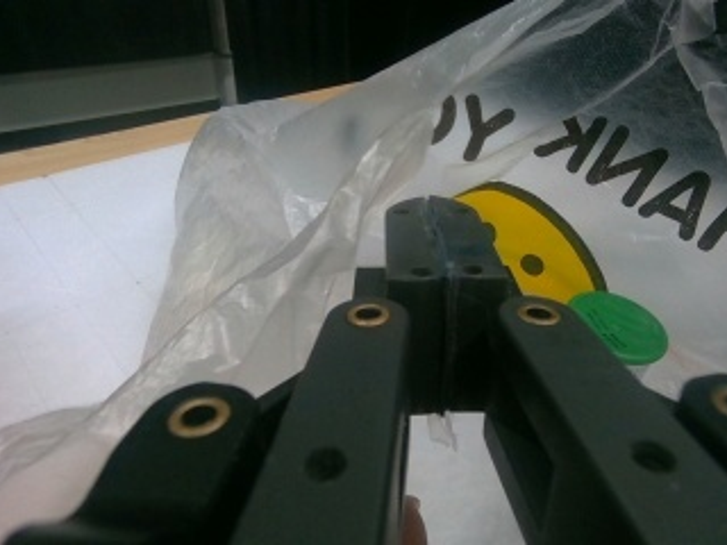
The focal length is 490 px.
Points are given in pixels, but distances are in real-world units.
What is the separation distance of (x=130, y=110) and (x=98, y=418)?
5.434 feet

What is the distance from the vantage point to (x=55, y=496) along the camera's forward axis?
178 millimetres

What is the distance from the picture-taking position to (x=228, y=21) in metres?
1.665

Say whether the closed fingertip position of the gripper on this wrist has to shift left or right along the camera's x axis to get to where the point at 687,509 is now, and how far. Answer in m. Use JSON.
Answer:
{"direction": "right", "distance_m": 0.018}

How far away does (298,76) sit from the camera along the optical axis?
2037mm

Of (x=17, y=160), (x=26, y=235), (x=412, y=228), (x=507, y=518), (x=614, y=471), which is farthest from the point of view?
(x=17, y=160)

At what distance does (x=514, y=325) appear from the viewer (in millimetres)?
76

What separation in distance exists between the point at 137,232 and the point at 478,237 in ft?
0.854

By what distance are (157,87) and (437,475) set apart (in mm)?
1743

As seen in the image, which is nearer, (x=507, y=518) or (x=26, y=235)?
(x=507, y=518)

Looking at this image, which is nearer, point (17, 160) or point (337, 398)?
point (337, 398)

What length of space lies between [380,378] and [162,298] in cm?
22.2

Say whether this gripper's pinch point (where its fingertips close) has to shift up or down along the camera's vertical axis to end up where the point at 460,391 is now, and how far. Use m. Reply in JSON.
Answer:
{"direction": "down", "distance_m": 0.027}

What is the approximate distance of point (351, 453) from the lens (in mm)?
54

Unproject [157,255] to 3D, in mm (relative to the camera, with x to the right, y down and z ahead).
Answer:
(-117, -10, 291)

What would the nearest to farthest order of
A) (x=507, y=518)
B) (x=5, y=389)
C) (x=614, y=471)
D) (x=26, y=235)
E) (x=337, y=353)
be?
(x=614, y=471) → (x=337, y=353) → (x=507, y=518) → (x=5, y=389) → (x=26, y=235)

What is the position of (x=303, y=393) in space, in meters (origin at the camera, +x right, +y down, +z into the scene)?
(-0.008, 0.016, 0.064)

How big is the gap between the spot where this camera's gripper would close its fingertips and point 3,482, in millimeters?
177

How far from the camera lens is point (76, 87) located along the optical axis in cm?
149.7

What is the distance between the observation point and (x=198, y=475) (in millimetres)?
54

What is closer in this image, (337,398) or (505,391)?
(337,398)

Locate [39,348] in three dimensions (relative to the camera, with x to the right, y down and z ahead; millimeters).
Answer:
(-147, 35, 235)

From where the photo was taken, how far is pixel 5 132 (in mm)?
1433

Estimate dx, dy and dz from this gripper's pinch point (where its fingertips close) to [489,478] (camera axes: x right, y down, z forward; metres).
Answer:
(0.037, 0.085, 0.083)

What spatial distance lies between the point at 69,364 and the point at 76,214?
0.436 ft

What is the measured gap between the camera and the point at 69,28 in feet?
4.724

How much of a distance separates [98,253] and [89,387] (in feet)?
0.332
